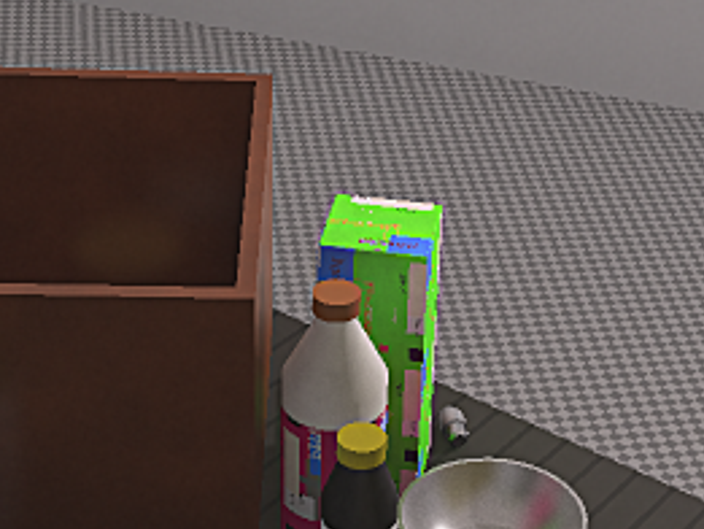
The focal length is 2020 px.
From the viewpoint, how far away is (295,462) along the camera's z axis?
1292 millimetres

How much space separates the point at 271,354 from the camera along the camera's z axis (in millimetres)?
1550

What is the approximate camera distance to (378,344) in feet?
4.371

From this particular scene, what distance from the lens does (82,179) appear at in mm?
1498

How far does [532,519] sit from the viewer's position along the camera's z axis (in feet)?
4.483

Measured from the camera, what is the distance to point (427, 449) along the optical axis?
1439 mm

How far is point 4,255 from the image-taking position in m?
1.532

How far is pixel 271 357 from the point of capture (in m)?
1.547

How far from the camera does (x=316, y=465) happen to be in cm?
128.3
